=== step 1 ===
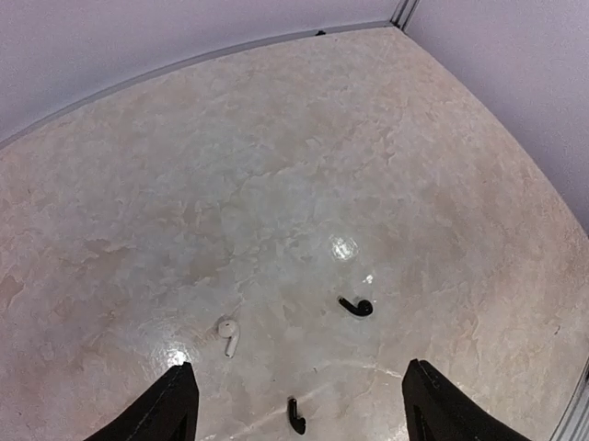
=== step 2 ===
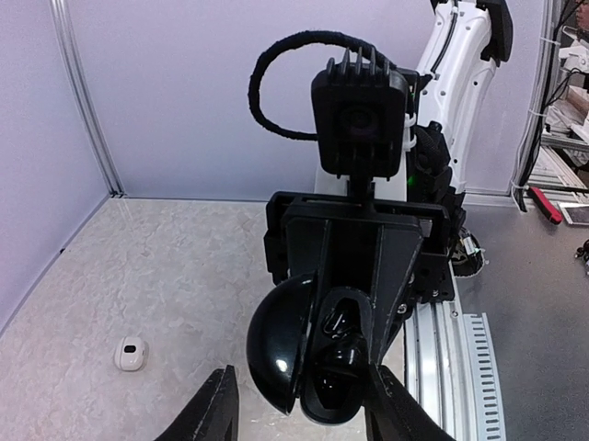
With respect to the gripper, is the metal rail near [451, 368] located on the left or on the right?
Right!
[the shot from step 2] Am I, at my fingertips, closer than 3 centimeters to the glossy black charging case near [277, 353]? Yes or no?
yes
